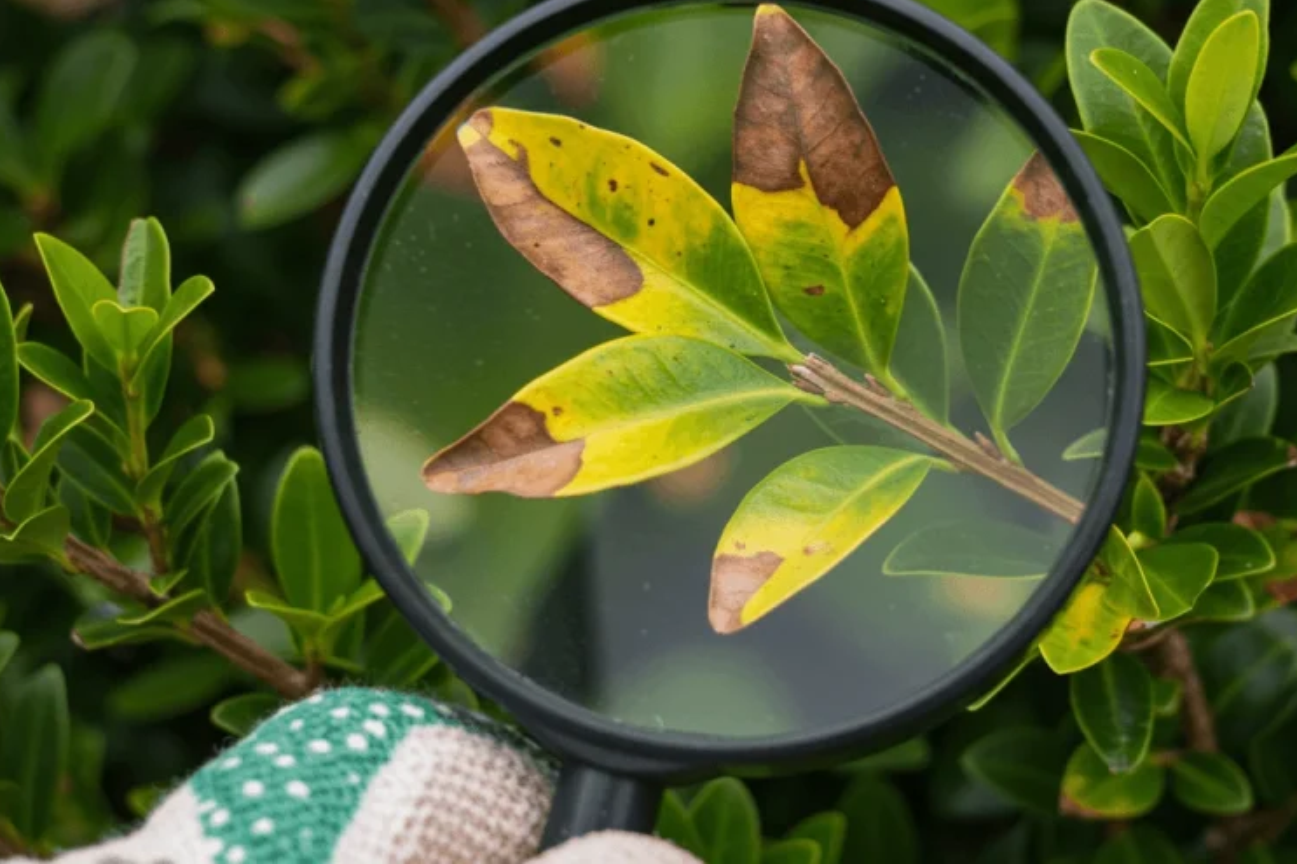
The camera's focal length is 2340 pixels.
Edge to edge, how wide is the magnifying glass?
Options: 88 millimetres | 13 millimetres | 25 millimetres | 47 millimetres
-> 88 millimetres
